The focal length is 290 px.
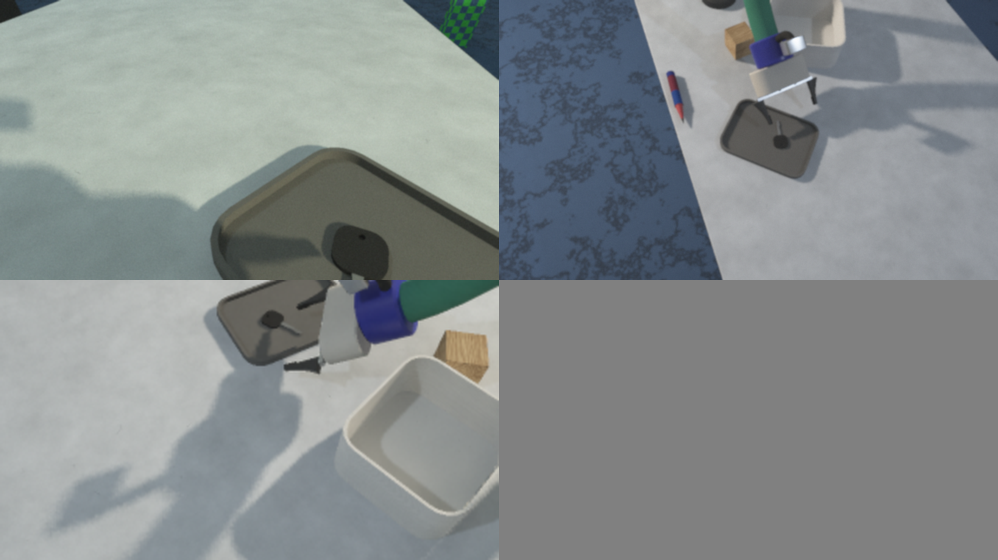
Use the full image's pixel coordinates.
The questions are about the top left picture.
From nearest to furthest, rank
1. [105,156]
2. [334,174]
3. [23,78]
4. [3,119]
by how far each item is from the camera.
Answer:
[334,174] < [105,156] < [3,119] < [23,78]

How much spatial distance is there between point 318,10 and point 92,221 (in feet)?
1.690

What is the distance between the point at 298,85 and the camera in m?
0.307

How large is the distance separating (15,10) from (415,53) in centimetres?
269.3

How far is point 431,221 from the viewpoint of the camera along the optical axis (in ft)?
0.546

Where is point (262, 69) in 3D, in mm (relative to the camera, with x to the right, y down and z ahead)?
(15, -84, 339)

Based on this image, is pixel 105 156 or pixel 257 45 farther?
pixel 257 45

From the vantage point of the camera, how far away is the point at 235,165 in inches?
8.33

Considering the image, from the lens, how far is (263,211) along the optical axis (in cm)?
17.5

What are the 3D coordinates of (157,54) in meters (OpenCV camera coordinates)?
(-0.123, -0.114, 0.380)

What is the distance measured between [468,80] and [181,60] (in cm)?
32.9

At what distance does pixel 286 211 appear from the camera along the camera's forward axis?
0.174 m

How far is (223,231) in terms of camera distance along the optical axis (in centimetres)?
16.4

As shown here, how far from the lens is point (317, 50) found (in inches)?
15.04

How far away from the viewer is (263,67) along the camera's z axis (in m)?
0.343

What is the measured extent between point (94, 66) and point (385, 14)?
0.476 m

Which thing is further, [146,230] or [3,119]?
[3,119]
